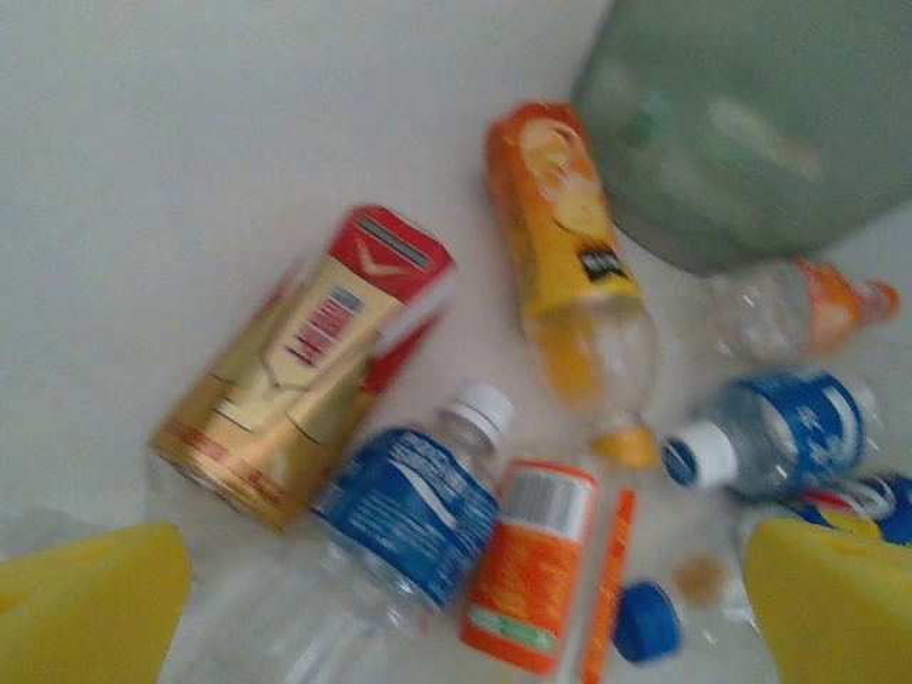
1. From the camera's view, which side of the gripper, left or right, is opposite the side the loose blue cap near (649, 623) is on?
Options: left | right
left
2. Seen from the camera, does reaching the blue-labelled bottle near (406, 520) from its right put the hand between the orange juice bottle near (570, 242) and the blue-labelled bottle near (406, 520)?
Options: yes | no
yes
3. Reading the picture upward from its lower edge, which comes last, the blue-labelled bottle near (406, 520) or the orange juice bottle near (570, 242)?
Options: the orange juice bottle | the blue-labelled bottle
the orange juice bottle
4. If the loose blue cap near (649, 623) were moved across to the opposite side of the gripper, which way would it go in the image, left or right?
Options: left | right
left
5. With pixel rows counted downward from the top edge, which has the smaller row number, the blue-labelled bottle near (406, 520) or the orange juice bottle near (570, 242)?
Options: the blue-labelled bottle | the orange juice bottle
the orange juice bottle
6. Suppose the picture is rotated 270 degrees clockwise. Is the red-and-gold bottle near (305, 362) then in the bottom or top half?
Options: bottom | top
bottom
